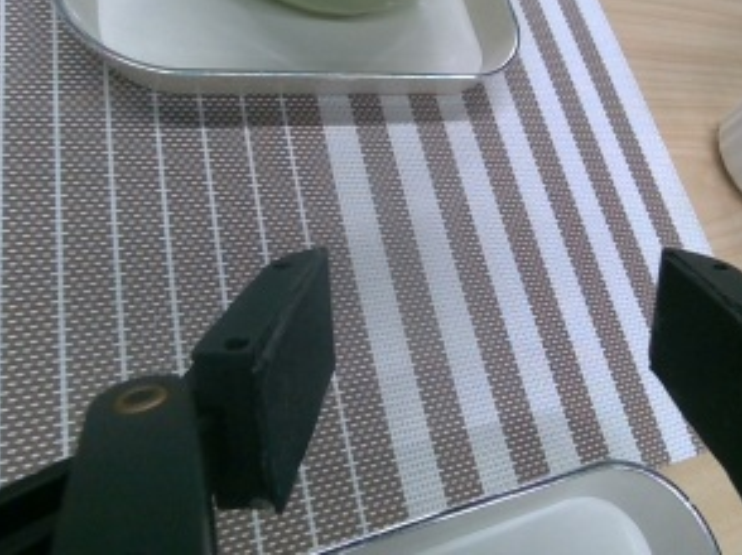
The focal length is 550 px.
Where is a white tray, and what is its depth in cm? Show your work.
Location: (172, 18)
Edge pixels: (66, 21), (513, 21)
Span in the image = 513 - 66 = 447 px
True span ≈ 14.9 cm
Depth = focal length × true span / span in the image = 550 × 14.9 / 447 = 18.3 cm
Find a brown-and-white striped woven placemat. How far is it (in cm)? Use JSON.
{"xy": [107, 198], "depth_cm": 15.1}
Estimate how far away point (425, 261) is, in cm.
17.8
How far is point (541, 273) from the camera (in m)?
0.19
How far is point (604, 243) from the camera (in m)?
0.21
